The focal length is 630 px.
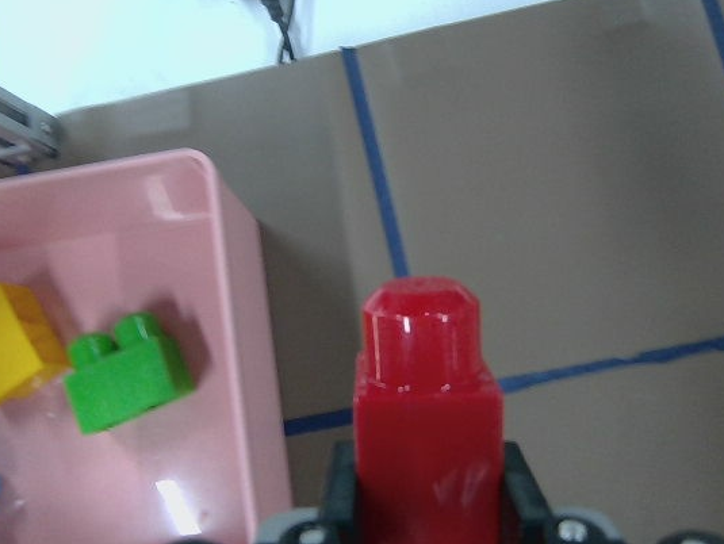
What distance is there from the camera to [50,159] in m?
0.438

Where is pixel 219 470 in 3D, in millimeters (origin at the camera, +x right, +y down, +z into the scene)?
(-89, 124, 401)

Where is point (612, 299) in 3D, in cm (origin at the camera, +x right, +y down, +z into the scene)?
(15.4, 1.7, 38.3)

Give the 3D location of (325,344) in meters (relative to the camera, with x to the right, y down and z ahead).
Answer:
(-0.023, 0.046, 0.403)

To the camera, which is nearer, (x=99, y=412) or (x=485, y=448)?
(x=485, y=448)

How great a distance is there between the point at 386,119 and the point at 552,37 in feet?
0.400

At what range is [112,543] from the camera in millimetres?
404

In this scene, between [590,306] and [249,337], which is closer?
[249,337]

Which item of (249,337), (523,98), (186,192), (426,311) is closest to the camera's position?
(426,311)

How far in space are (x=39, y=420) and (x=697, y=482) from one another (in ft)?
1.350

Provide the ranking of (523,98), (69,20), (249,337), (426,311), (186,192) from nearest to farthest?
(426,311), (249,337), (186,192), (523,98), (69,20)

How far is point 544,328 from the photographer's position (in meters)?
0.387

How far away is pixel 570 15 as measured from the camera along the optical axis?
0.407 m

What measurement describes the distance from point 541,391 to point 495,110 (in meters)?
0.181

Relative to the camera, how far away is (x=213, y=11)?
0.525 metres

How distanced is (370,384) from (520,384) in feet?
0.874

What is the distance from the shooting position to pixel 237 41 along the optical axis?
0.520 m

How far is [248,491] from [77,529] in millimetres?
181

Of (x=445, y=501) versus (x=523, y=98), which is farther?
(x=523, y=98)

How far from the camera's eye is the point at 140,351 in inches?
15.10

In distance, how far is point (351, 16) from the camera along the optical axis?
19.88 inches

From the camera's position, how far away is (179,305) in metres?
0.416

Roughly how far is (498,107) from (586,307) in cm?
14.0
